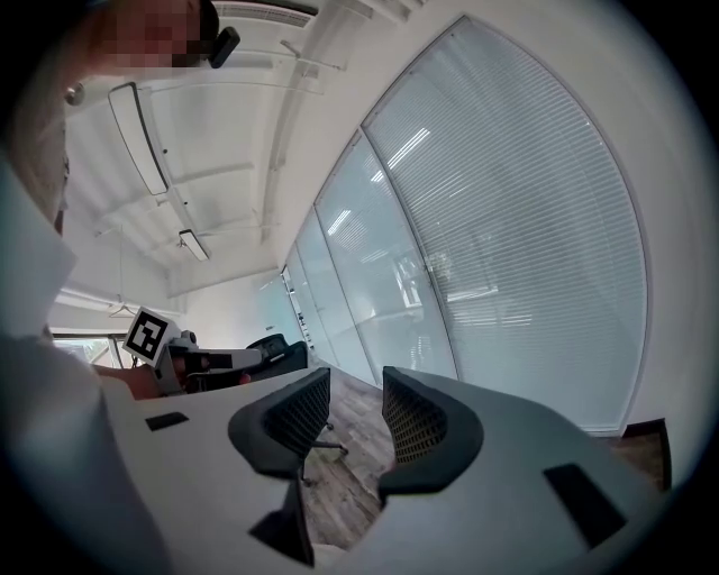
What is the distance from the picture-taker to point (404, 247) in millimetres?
1103

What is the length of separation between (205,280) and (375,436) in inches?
191.79

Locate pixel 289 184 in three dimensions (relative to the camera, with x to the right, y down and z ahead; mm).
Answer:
(-1100, -1597, 2378)

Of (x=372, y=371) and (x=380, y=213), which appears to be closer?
(x=380, y=213)

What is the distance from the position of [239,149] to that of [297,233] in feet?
5.02

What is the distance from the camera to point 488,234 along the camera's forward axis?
696 millimetres

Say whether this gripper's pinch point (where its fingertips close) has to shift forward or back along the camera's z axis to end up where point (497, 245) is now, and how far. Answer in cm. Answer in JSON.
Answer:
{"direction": "forward", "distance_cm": 57.0}

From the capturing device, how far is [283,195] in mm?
2709

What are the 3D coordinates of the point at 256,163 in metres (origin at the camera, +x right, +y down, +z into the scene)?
(-1.501, -1.796, 1.976)

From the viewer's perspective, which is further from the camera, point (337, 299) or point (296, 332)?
point (296, 332)

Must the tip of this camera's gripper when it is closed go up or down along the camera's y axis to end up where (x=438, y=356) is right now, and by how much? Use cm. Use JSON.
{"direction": "down", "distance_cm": 46.4}

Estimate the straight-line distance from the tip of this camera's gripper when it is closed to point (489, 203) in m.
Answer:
0.94

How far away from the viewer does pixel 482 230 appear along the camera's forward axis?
715 mm

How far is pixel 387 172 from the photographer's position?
3.407 ft

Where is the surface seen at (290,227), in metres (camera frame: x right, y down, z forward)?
(-1.189, -1.004, 2.783)

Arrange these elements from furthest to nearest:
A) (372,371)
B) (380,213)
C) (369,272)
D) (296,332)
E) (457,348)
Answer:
(296,332)
(372,371)
(369,272)
(380,213)
(457,348)

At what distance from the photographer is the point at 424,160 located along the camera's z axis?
82.4 cm

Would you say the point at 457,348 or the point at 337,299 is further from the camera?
the point at 337,299

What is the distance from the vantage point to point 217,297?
353.6 centimetres

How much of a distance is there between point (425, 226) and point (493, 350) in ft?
2.77

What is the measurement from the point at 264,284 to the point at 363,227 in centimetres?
374.0

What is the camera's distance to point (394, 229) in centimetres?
113.0

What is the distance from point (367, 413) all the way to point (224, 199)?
3923 millimetres

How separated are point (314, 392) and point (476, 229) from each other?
3.161 feet

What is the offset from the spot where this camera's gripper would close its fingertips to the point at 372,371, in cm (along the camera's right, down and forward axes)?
(17.7, 97.9, 177.6)

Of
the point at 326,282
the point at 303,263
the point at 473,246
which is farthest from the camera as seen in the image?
the point at 303,263

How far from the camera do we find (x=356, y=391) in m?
1.96
